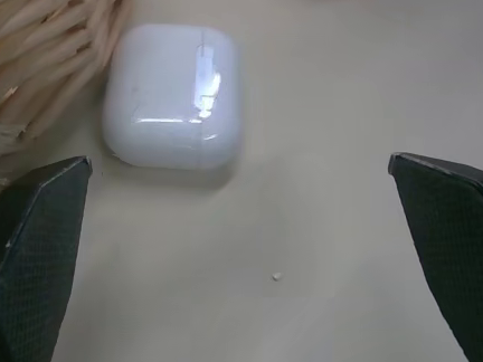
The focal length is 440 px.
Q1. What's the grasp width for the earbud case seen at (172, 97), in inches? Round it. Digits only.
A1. 2

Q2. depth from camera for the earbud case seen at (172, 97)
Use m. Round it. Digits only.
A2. 0.15

